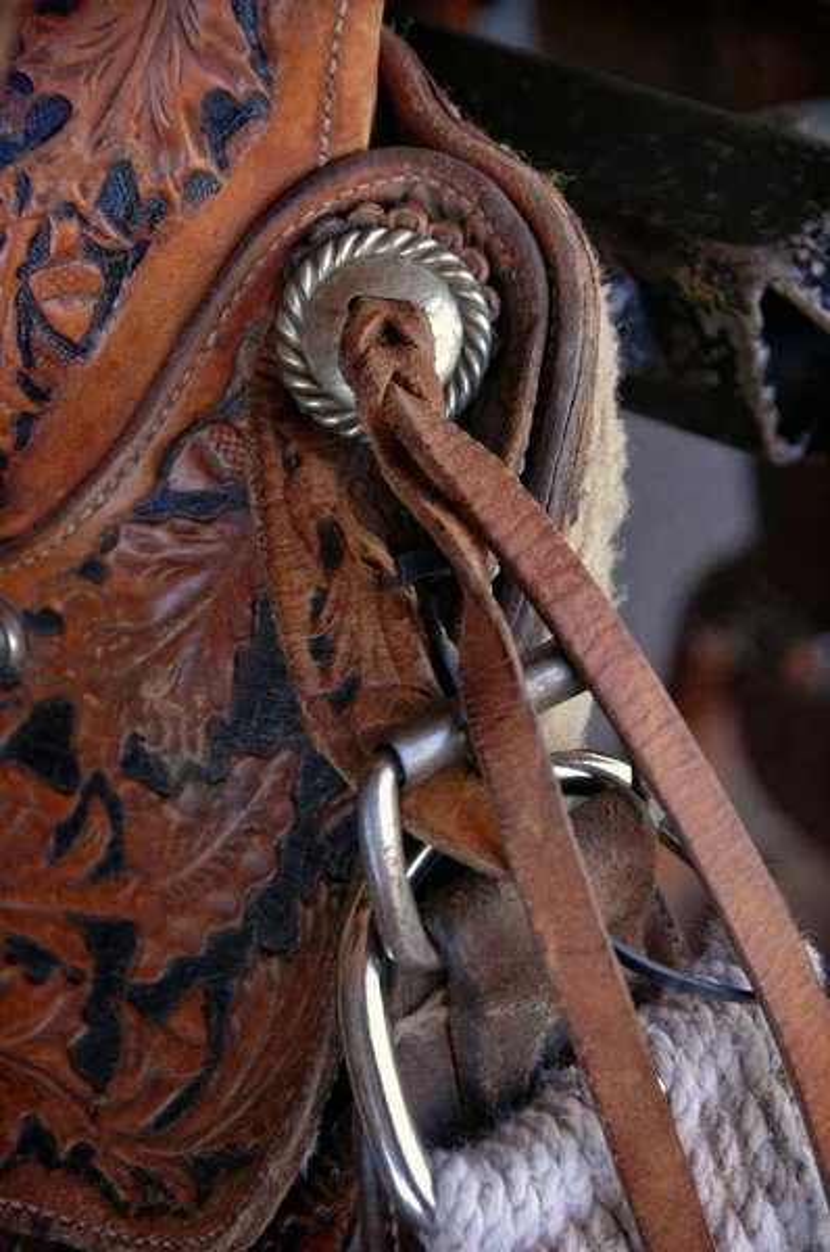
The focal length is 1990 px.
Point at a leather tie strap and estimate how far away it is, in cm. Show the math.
Position in the image: (526, 785)
Opposite edges: (368, 301), (676, 1244)
Size in pixels = sqrt((676 - 368)^2 + (1244 - 301)^2) = 992 px
Actual size: about 16.5 cm
Distance from the camera = focal length * actual size / size in pixels = 1990 * 16.5 / 992 = 33.1 cm
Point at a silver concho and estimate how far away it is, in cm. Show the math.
Position in the image: (388, 280)
Opposite edges: (276, 341), (482, 293)
Size in pixels = sqrt((482 - 276)^2 + (341 - 293)^2) = 212 px
Actual size: about 4.1 cm
Distance from the camera = focal length * actual size / size in pixels = 1990 * 4.1 / 212 = 38.5 cm
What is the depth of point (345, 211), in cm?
39.1
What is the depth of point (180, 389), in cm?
39.9
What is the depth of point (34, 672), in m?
0.431
